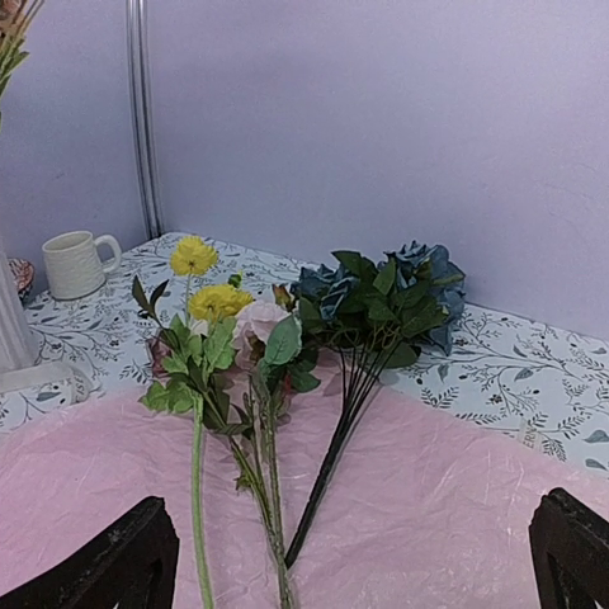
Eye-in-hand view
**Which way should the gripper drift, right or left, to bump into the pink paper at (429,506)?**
right

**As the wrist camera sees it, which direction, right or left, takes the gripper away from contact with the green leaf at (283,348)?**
right

